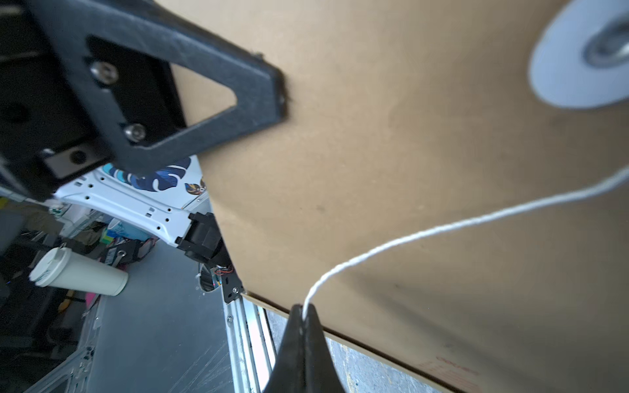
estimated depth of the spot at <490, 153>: 6 cm.
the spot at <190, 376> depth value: 43 cm.
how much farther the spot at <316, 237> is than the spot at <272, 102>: 4 cm.
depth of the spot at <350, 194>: 8 cm.
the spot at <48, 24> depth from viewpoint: 7 cm.
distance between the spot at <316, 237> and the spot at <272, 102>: 7 cm.
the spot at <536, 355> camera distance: 10 cm.
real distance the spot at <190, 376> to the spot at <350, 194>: 54 cm.
